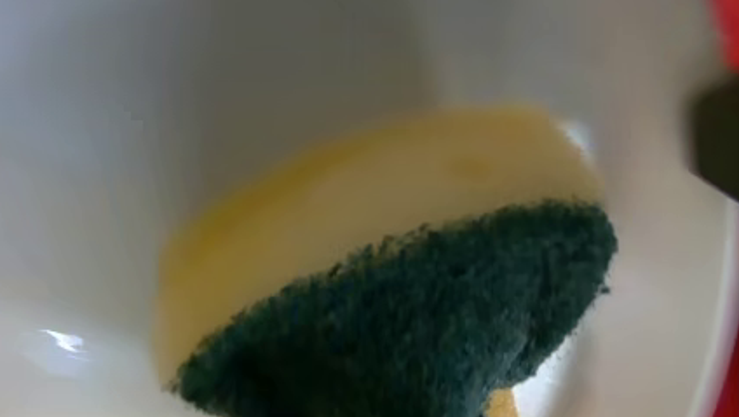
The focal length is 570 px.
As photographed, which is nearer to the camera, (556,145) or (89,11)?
(89,11)

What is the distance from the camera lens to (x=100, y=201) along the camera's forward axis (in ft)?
0.27

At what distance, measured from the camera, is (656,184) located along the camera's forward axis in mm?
109

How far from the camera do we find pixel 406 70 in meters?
0.09

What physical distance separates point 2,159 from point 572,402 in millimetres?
110

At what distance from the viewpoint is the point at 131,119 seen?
0.263 ft

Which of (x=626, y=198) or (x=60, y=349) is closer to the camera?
(x=60, y=349)

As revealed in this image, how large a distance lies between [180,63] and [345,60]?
2.3 centimetres

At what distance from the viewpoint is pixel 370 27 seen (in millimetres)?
86

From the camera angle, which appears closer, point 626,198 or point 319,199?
point 319,199

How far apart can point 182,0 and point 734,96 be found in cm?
8.1

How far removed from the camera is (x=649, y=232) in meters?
0.11

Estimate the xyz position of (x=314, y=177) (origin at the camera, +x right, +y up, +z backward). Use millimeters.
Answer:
(-8, 5, -86)

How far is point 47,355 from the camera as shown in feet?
0.28

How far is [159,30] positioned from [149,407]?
56 millimetres

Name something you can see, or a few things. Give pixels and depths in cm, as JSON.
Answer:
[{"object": "round shallow glossy cream plate", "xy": [54, 168], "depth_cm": 7.9}]

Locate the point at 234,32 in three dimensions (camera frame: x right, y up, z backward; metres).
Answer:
(-0.018, 0.024, -0.081)

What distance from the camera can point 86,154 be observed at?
0.261ft
